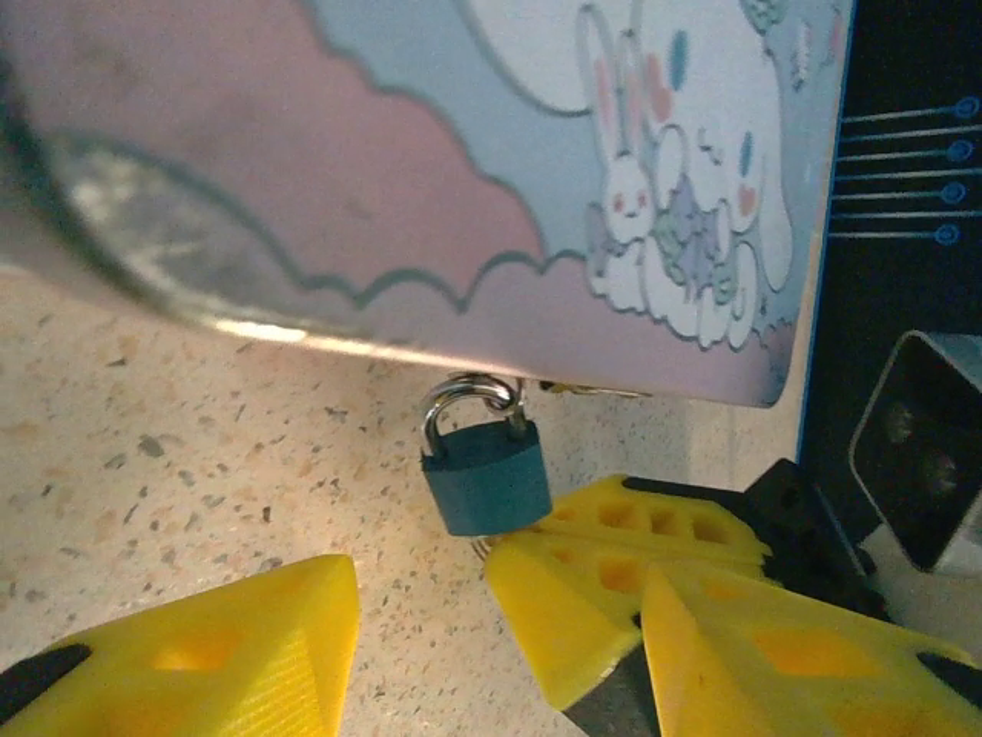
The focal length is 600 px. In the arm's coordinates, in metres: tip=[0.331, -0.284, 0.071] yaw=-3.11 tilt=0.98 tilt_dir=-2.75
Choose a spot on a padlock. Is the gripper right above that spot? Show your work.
Padlock: at (482, 469)
Spot straight below the gripper: (277, 498)
Gap right in the image ≈ 0.020 m
Gap up in the image ≈ 0.009 m
Image right, in the arm's axes = (cos(yaw), sin(yaw)) = (cos(-3.11), sin(-3.11)) = (-1.000, -0.032)
Image up, in the arm's axes = (-sin(yaw), cos(yaw)) = (0.032, -1.000)
Move = gap right * image right + gap up * image up = 0.020 * (-1.000, -0.032) + 0.009 * (0.032, -1.000) = (-0.020, -0.010) m
Target = tip + move = (0.331, -0.284) + (-0.020, -0.010) = (0.311, -0.294) m
Distance to move = sqrt((-0.020)^2 + (-0.010)^2) = 0.022 m
Lined up (within 0.02 m)? 0.022 >= 0.02, so no
